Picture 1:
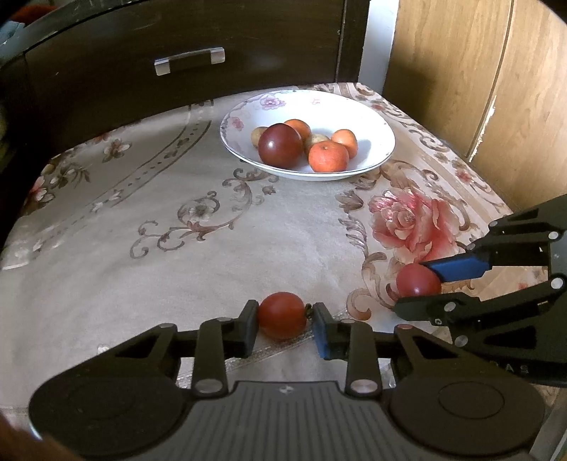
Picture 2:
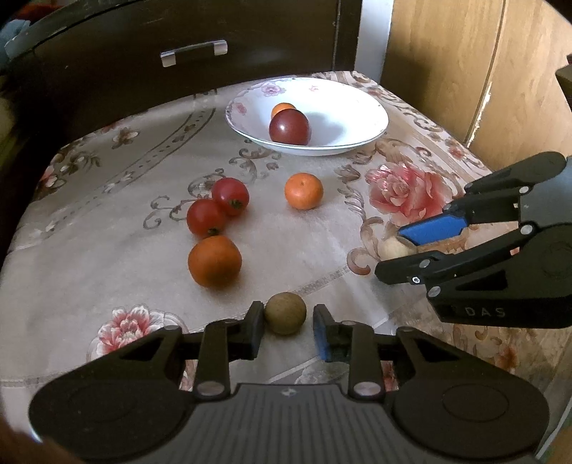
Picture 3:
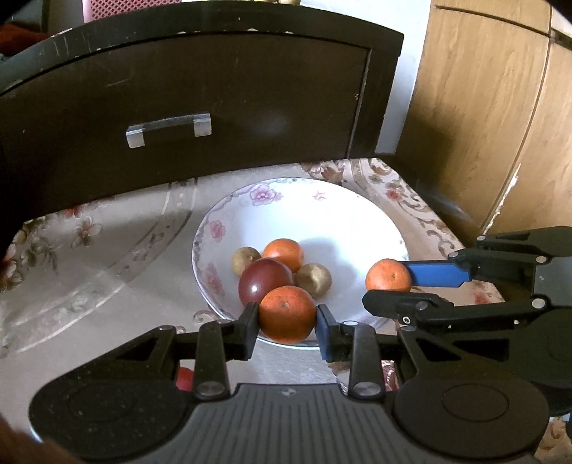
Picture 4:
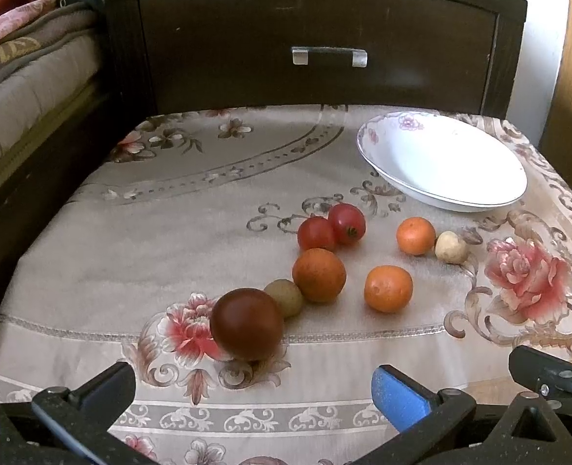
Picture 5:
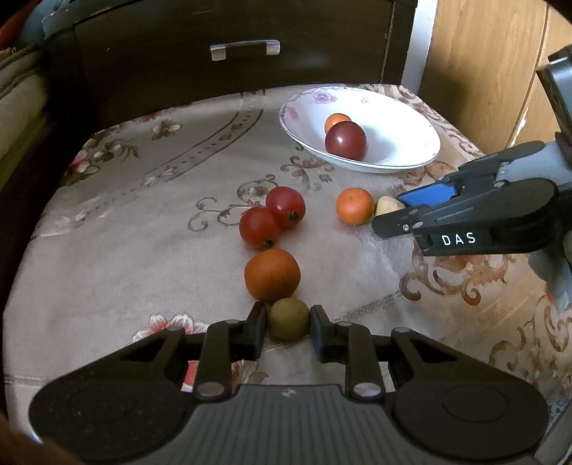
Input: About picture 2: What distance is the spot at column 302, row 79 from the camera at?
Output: 296 mm
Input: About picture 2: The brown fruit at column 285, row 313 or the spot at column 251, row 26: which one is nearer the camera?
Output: the brown fruit at column 285, row 313
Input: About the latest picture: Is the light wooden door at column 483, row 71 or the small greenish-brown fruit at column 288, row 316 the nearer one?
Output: the small greenish-brown fruit
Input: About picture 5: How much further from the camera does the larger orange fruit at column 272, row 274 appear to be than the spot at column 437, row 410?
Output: 100 mm
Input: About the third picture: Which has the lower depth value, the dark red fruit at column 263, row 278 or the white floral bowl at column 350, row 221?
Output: the dark red fruit
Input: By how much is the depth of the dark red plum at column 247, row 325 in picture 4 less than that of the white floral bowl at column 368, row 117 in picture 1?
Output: 82 mm
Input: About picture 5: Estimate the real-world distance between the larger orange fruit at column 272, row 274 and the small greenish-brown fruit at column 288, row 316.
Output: 25 mm
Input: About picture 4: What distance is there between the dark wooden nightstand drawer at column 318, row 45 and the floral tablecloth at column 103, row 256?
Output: 322 mm
